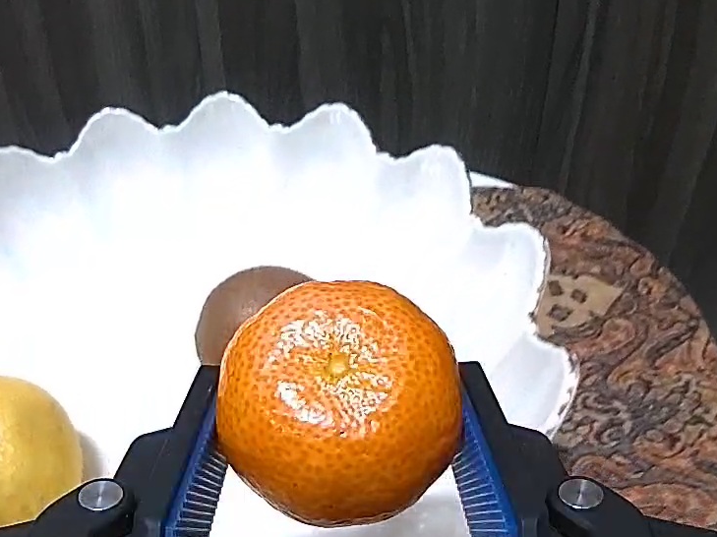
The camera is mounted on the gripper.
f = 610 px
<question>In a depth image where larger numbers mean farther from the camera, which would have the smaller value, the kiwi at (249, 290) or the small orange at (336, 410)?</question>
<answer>The small orange.</answer>
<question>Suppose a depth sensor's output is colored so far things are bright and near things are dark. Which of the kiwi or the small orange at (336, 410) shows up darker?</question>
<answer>The small orange.</answer>
